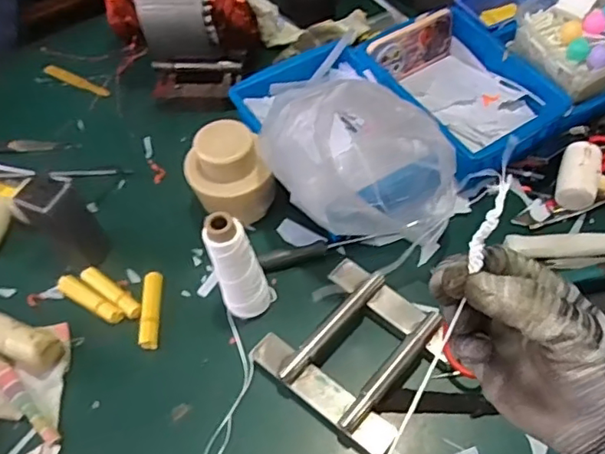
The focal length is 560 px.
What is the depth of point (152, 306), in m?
0.702
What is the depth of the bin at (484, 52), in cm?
84.6
